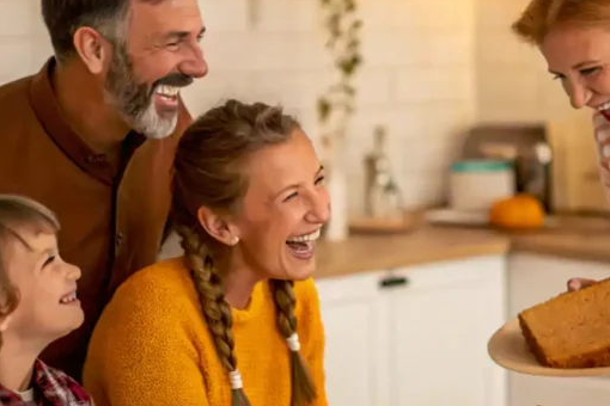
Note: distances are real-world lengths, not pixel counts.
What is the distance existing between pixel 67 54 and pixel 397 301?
70.7 inches

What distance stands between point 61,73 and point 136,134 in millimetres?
171

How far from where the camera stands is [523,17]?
2694 mm

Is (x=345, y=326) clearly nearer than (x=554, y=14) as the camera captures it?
No

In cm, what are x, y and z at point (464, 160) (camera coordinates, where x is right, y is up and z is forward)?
(54, 14, 541)

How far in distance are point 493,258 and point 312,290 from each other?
2045 mm

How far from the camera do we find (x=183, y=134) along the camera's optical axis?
8.69ft

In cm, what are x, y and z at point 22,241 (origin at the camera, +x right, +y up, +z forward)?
(-39, -5, 222)

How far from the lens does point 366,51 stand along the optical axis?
522 centimetres

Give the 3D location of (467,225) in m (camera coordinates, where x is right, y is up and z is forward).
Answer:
(0.51, -0.07, 4.99)

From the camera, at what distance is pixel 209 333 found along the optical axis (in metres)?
2.46

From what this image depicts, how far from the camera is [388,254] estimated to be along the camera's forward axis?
4402mm

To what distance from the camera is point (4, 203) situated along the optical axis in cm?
224

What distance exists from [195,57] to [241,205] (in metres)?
0.43

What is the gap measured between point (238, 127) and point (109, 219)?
405 millimetres

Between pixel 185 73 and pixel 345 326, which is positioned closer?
pixel 185 73

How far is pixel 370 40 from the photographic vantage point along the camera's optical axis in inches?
206

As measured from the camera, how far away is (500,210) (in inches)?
191

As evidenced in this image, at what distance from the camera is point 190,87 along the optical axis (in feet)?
15.4

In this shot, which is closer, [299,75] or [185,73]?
[185,73]

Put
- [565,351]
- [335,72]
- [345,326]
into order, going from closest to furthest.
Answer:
[565,351], [345,326], [335,72]

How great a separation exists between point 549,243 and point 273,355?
2098 mm

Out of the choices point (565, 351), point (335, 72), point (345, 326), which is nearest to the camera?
point (565, 351)
